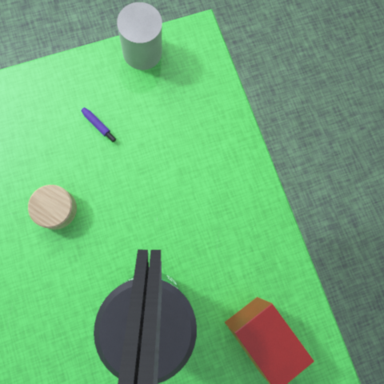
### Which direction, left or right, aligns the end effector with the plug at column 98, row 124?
left

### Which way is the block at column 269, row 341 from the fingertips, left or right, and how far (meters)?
0.086 m right

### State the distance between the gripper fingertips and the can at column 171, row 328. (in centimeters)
10.5 cm

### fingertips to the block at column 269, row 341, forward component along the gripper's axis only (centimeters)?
9.3 cm

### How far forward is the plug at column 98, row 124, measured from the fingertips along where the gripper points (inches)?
9.7 in

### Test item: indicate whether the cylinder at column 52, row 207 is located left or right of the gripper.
left

